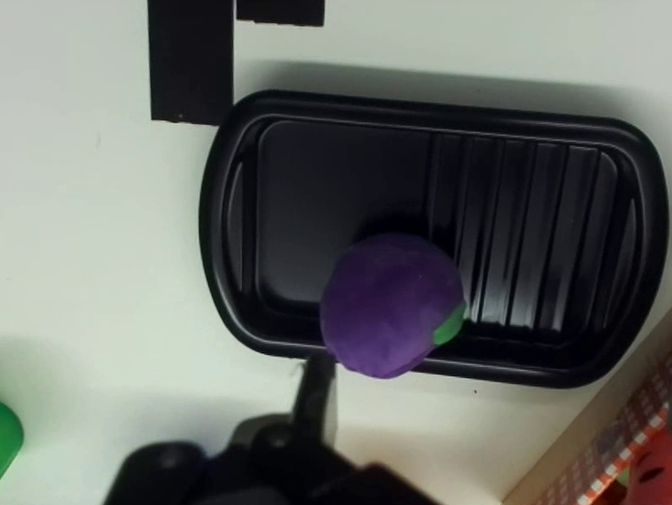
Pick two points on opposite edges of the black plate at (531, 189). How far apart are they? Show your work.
Real size ≈ 25.7 cm
Edge pixels: (200, 220), (663, 259)
Apparent size = √((663 - 200)² + (259 - 220)²) = 465 px
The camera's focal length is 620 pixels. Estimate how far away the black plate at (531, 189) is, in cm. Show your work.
Depth = focal length · real size / apparent size = 620 · 25.7 / 465 = 34.3 cm
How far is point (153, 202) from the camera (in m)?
0.386
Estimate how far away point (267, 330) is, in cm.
38.1
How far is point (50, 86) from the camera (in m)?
0.370
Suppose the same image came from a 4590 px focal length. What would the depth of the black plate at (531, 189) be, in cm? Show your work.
Depth = focal length · real size / apparent size = 4590 · 25.7 / 465 = 253.7 cm
